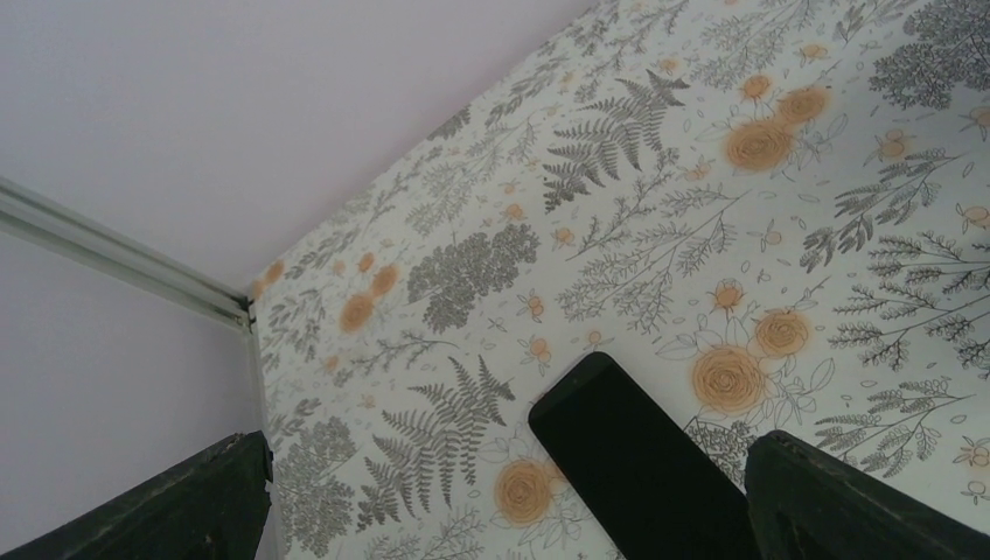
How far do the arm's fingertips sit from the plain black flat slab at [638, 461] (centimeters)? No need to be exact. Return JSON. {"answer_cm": 23}
